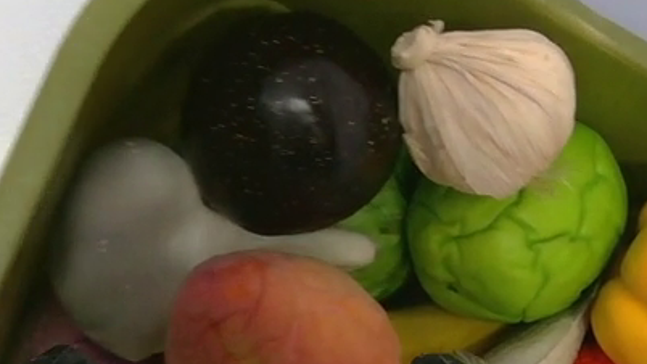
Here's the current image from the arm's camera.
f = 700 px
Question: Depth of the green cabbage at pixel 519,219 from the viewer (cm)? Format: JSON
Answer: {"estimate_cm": 20.5}

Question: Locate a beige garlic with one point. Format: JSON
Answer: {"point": [483, 100]}

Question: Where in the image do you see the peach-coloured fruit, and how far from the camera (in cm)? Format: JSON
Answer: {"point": [280, 359], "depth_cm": 17.3}

